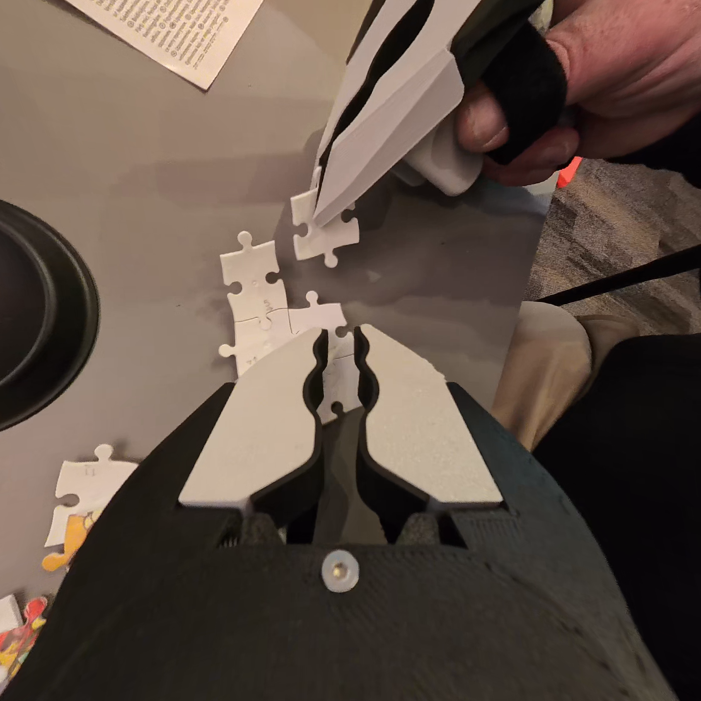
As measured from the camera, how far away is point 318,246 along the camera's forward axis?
5.33 inches

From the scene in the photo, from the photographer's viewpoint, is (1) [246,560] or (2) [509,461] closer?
(1) [246,560]

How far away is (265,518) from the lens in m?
0.058

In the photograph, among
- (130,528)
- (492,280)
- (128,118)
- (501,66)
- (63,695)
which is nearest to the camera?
(63,695)

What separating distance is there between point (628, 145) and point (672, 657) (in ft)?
0.725

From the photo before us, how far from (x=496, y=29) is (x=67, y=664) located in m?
0.168

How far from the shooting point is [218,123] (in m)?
0.148

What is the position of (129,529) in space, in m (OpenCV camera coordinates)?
(-0.041, 0.033, 0.056)

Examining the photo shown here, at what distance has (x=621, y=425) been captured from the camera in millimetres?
172

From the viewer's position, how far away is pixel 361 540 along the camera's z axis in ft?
0.483

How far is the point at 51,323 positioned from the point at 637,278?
0.752 metres

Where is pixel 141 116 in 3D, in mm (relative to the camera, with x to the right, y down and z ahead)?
(-93, -103, 137)

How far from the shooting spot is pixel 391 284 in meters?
0.170

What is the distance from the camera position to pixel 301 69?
6.54 inches

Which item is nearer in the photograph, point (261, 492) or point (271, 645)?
point (271, 645)

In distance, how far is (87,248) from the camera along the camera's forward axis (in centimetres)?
12.4

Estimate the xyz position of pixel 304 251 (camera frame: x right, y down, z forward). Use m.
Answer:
(-0.020, -0.042, 0.134)

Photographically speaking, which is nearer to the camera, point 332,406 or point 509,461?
point 509,461

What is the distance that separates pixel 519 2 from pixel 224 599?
0.152 m

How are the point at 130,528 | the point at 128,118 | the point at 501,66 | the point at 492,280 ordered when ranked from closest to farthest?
the point at 130,528 < the point at 501,66 < the point at 128,118 < the point at 492,280

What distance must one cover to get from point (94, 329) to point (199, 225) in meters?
0.061

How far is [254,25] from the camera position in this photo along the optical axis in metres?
0.160

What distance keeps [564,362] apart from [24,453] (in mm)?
279
